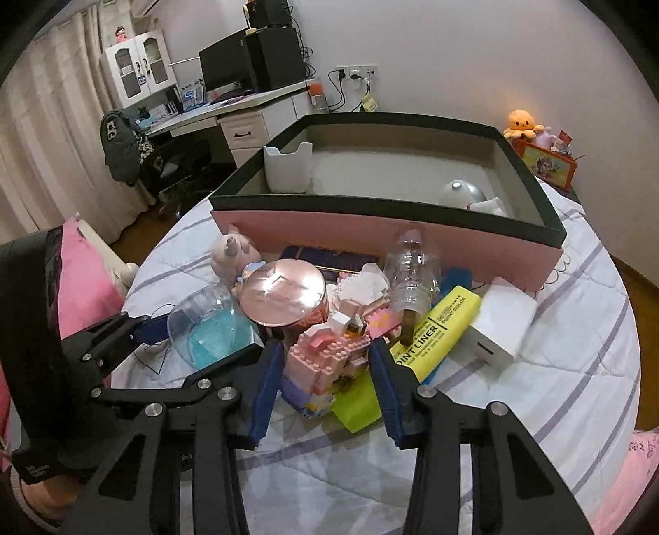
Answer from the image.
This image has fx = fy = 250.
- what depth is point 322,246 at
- about 19.5 centimetres
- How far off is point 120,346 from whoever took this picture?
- about 12.7 centimetres
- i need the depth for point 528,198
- about 16.5 centimetres
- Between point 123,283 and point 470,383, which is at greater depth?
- point 123,283
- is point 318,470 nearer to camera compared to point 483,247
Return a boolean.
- true
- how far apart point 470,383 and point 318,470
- about 10.0 centimetres
